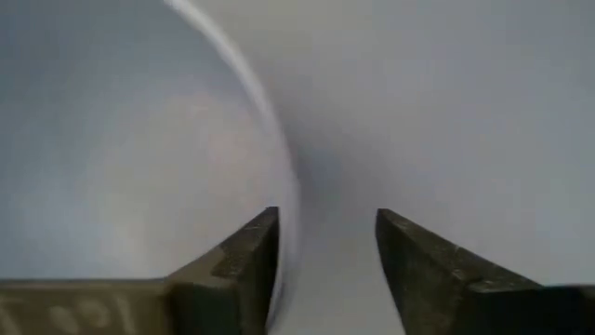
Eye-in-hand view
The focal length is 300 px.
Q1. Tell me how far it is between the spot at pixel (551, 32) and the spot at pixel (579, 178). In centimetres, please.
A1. About 7 centimetres apart.

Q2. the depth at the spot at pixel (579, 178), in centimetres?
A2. Its depth is about 13 centimetres.

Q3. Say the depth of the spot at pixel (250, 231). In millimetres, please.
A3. About 83 millimetres from the camera.

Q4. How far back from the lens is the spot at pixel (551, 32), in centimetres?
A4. The spot at pixel (551, 32) sits about 13 centimetres away.

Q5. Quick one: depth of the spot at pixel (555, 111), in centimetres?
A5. 13 centimetres, roughly.

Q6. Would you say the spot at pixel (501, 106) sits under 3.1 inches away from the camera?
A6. no

